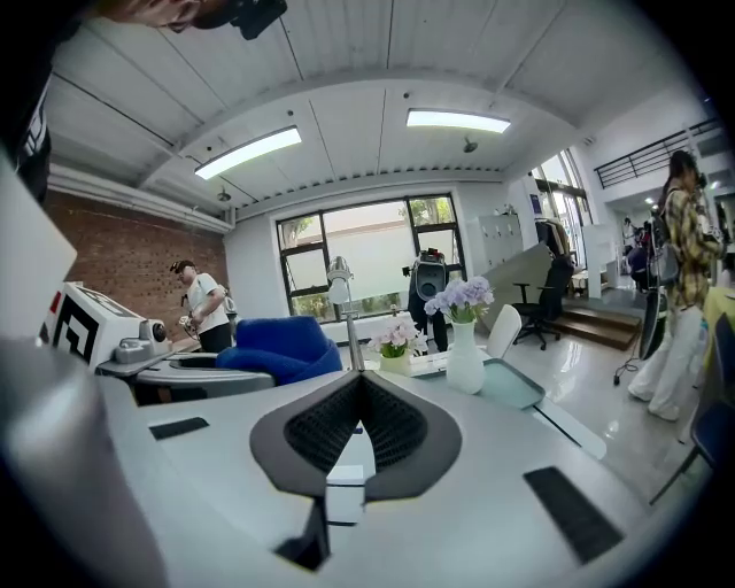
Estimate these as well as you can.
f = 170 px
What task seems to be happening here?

It isn't clear, as the gripper is open and doesn't appear to be holding anything.

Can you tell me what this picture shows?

A fisheye view from a gripper shows a bright indoor workspace with flowers in vases, a blue cloth-like item, a few people, a brick wall and large windows.

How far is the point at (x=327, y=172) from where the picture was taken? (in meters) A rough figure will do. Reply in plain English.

About 2.5 m.

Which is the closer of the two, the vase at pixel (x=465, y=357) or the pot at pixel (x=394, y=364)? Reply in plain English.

Should be the vase.

